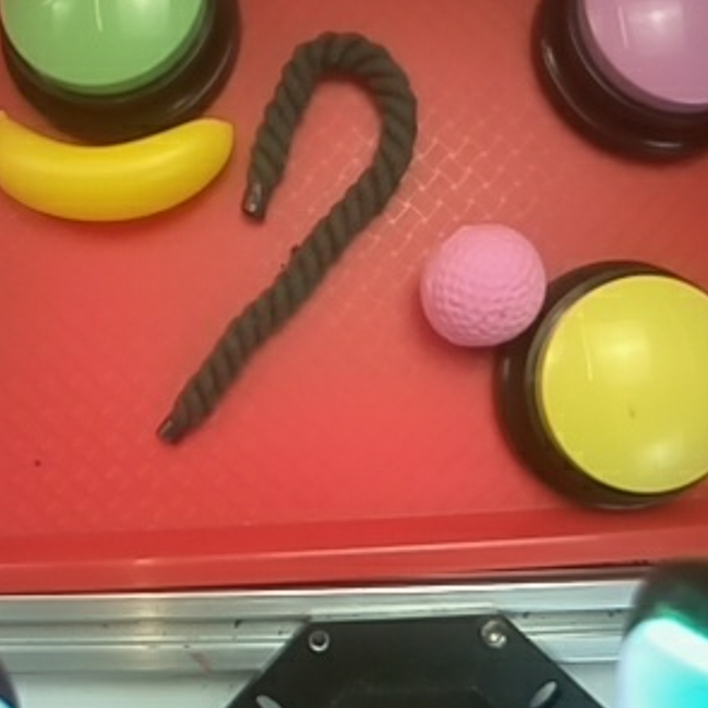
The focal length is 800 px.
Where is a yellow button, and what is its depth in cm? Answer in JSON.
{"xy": [644, 380], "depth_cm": 25.3}
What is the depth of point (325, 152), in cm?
28.5
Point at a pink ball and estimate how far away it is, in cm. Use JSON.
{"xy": [481, 282], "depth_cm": 25.4}
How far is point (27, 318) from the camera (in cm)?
28.5
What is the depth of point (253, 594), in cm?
28.4
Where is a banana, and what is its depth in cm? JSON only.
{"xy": [104, 171], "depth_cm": 26.2}
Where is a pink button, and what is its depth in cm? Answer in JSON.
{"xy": [678, 8], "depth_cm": 25.3}
